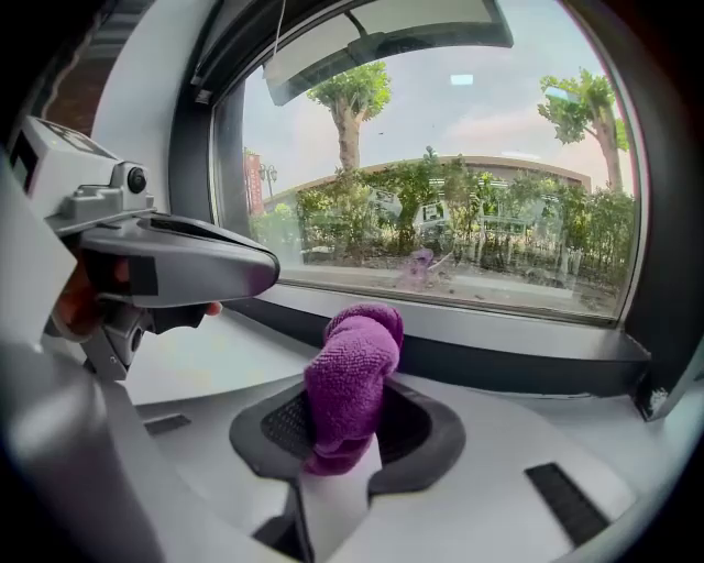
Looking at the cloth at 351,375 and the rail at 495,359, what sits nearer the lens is the cloth.
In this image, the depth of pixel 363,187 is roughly 8.8 inches.
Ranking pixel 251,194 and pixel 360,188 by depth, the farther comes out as pixel 251,194.
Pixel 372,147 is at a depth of 7.8 inches.
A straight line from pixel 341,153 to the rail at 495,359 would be 12.7 inches long.
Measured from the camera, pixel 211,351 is 8.0 inches away.
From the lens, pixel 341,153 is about 8.7 inches away.
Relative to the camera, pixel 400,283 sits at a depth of 9.1 inches.
